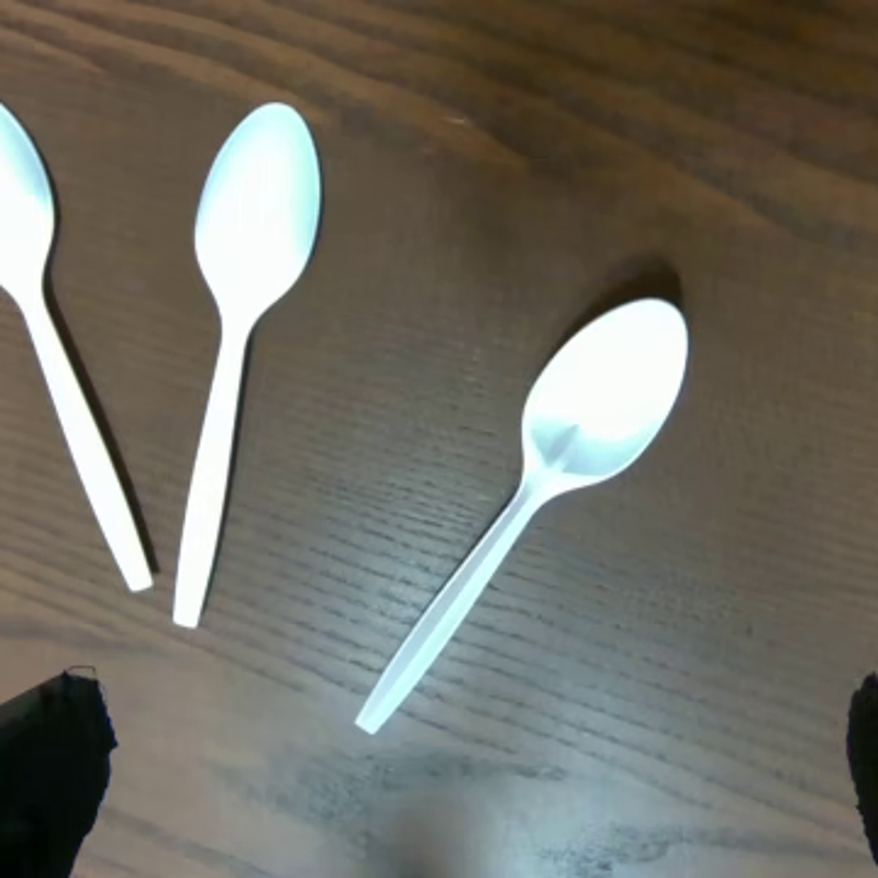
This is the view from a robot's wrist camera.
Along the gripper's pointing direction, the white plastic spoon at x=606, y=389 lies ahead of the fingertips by 14 cm.
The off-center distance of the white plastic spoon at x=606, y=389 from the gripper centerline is 4 cm to the right.
